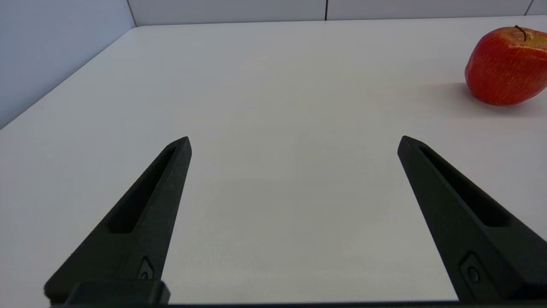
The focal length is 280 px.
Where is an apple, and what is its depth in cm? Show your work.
Pixel: (507, 65)
Opposite edges: (505, 27), (505, 105)
Span in pixels = 105 - 27 = 78 px
Actual span ≈ 8.5 cm
Distance = focal length · actual span / span in pixels = 280 · 8.5 / 78 = 30.5 cm
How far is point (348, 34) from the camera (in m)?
0.537
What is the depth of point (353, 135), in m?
0.300
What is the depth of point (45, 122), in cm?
33.6
